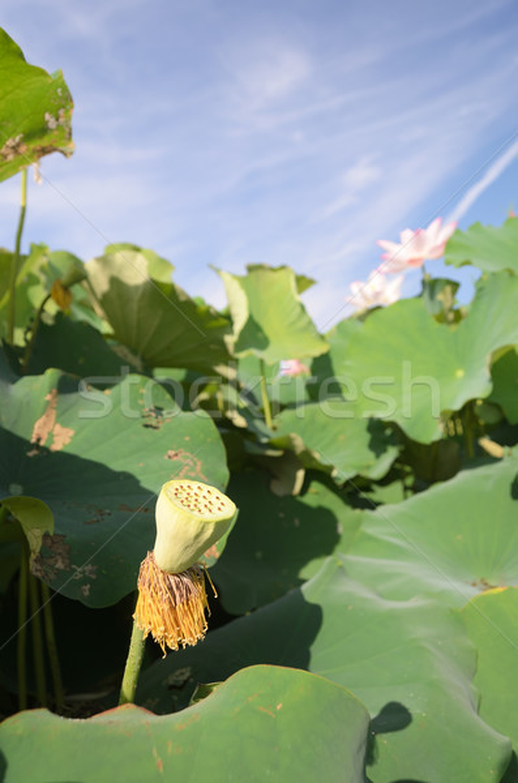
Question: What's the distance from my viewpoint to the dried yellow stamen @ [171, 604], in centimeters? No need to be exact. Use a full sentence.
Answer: From where the picture was taken, the dried yellow stamen @ [171, 604] is about 77 cm away.

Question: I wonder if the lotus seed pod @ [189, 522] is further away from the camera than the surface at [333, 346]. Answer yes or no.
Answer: no

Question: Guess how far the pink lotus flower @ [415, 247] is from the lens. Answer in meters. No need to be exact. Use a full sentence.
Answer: The range from the camera to the pink lotus flower @ [415, 247] is 2.10 m.

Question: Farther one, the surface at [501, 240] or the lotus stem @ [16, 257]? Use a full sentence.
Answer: Of the surface at [501, 240] and the lotus stem @ [16, 257], the camera is farther from the surface at [501, 240].

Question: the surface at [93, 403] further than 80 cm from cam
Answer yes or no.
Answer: yes

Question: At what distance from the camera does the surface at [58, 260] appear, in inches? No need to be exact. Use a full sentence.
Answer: The distance from the camera to the surface at [58, 260] is 95 in.

